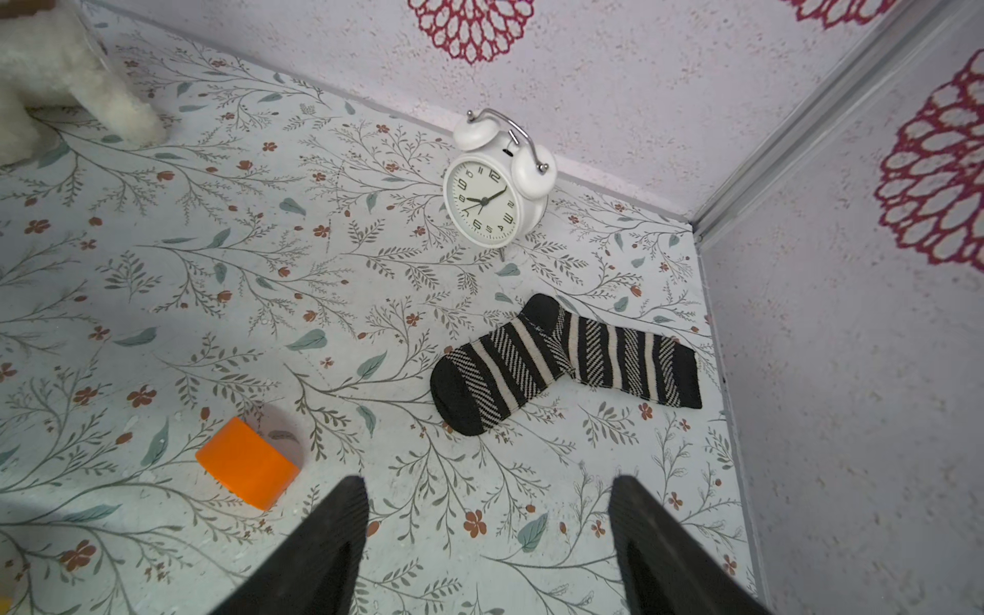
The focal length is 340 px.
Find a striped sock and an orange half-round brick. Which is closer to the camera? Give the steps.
Striped sock: at (500, 370), depth ≈ 34.9 cm
Orange half-round brick: at (241, 459), depth ≈ 23.6 cm
Depths: 23.6 < 34.9
Closer to the camera: orange half-round brick
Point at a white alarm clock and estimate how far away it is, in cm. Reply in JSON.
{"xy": [500, 178], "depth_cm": 35.3}
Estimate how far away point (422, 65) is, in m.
0.51
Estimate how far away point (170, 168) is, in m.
0.38
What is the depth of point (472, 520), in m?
0.28
